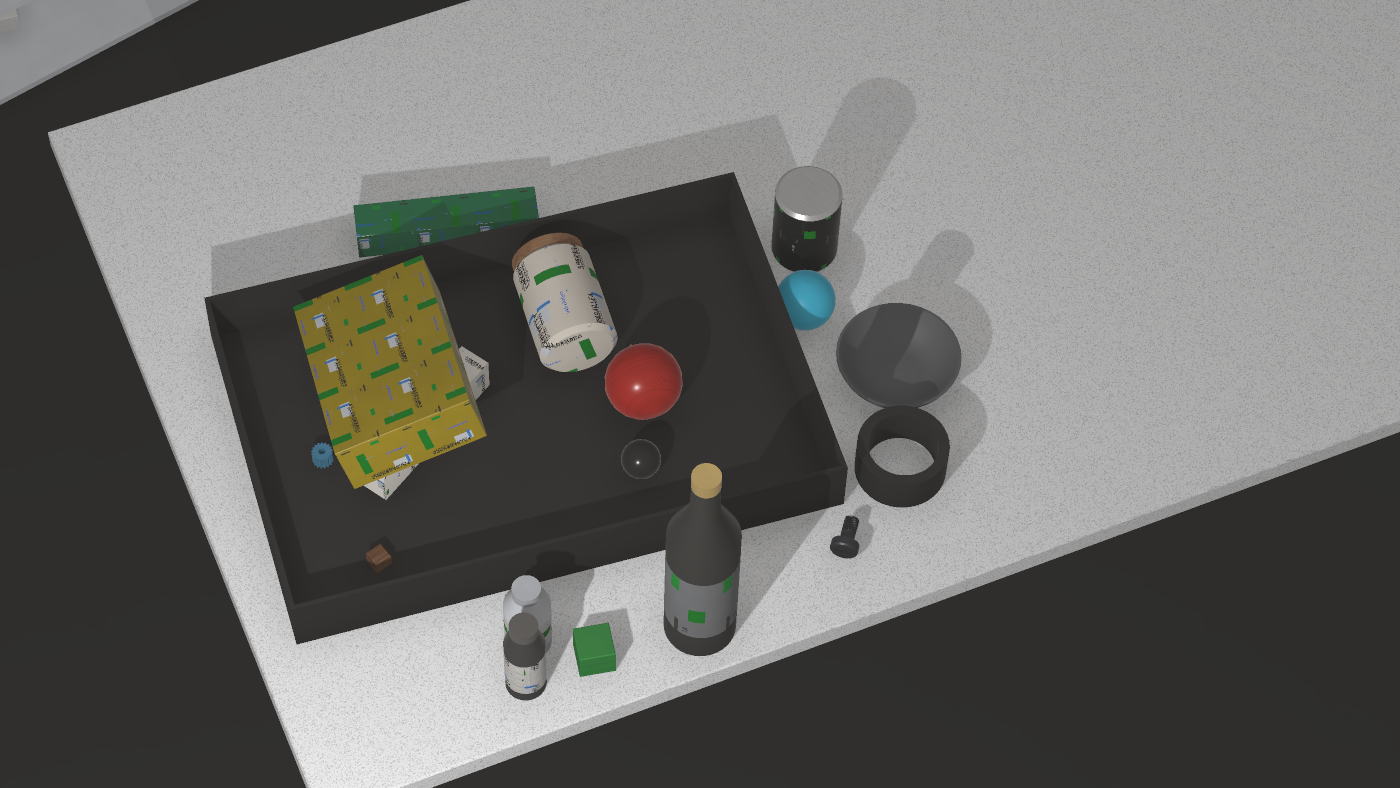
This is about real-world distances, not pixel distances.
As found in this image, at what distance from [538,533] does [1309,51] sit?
1.106 m

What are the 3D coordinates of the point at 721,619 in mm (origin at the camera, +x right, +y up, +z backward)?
(22, -231, -3495)

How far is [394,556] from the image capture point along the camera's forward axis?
11.817 feet

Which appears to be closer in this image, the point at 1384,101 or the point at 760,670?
the point at 1384,101

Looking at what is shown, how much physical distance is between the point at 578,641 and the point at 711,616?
0.144 meters

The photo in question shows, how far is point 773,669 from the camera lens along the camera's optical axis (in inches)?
177.07

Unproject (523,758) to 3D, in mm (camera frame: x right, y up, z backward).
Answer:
(-229, -472, -4420)

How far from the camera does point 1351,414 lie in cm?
372.7

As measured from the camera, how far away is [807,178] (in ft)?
12.285

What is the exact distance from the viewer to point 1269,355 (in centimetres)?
376.5

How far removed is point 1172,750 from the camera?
444.7 cm

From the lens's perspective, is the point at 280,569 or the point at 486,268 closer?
the point at 280,569

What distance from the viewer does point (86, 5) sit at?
16.575 ft

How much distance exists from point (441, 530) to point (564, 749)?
0.874m

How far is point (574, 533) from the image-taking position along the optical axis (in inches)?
142.58

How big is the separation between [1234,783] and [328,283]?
1.444 m

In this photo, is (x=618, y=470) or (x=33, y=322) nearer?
(x=618, y=470)
